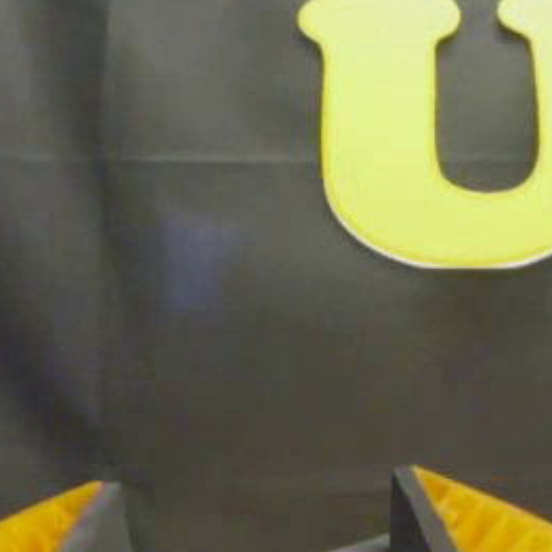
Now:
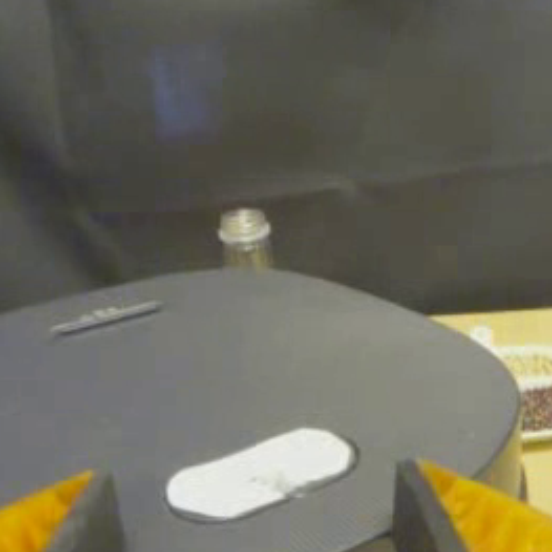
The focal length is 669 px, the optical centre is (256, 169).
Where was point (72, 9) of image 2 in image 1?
[129, 252]
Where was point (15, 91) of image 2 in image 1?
[46, 328]
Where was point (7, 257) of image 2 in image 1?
[8, 492]
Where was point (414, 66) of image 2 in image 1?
[507, 383]
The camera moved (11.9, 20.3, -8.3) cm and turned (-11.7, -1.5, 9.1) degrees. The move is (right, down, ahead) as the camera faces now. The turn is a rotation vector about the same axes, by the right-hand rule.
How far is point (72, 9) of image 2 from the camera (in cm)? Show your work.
Same point in image 1: (129, 252)
Lens distortion: too large to triangulate
Depth by eye ≈ 79.4 cm
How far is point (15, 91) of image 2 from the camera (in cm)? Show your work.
Same point in image 1: (46, 328)
Lens distortion: too large to triangulate
Depth by eye ≈ 82.1 cm
